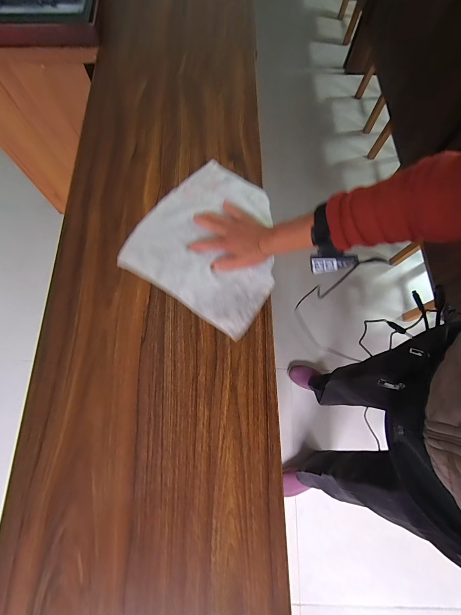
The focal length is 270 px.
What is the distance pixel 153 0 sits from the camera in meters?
0.939

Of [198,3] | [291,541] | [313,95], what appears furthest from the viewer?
[313,95]

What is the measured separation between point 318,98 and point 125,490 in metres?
2.526

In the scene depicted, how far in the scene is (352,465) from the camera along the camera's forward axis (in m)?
0.710

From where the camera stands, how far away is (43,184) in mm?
1326

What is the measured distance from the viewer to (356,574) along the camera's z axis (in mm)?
1046

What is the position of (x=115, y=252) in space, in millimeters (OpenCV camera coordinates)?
(-220, -105, 523)

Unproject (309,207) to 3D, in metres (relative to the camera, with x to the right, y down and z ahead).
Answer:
(0.490, -0.614, 1.681)

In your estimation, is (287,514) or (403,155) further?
(403,155)

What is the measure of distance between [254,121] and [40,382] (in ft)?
2.303

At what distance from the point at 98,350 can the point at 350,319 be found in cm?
121.5

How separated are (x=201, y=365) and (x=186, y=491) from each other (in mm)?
184

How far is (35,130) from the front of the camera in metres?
1.044

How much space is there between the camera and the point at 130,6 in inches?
38.03

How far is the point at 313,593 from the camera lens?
101.9 cm

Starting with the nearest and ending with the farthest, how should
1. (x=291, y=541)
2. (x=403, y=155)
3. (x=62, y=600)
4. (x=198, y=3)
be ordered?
(x=62, y=600) → (x=198, y=3) → (x=291, y=541) → (x=403, y=155)

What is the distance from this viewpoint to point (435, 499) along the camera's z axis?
33.9 cm

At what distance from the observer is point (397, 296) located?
4.593 feet

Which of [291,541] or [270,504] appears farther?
[291,541]

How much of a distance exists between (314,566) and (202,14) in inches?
77.71

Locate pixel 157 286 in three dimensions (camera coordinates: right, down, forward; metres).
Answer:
(-0.135, -0.038, 0.503)

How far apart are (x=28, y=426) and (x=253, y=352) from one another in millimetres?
361
